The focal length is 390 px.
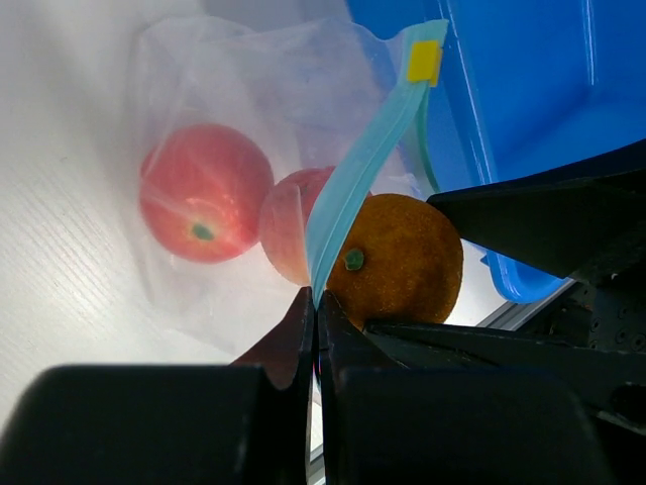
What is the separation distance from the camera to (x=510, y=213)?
0.493 feet

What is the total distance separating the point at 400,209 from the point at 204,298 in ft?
0.693

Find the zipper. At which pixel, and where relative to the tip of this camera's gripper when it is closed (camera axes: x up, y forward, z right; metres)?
(368, 153), offset (0.050, -0.020, 0.016)

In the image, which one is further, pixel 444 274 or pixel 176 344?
pixel 176 344

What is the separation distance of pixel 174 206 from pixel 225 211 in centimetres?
3.0

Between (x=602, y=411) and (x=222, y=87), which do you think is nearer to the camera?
(x=602, y=411)

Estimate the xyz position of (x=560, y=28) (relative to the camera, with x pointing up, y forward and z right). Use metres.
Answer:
(0.207, 0.371, 0.225)

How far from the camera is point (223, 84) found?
0.875 feet

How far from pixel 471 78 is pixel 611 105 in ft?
0.983

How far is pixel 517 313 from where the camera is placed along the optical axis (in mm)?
489

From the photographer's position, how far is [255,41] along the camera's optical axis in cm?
26.7

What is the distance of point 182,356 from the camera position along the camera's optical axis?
316 millimetres

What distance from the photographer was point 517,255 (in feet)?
0.543

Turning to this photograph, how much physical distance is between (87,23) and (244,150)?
11.7cm

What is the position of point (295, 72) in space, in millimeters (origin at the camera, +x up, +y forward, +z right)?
(126, 285, -21)

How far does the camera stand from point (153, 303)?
29.3 cm

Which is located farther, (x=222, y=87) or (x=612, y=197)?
(x=222, y=87)

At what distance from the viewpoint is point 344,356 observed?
0.277ft
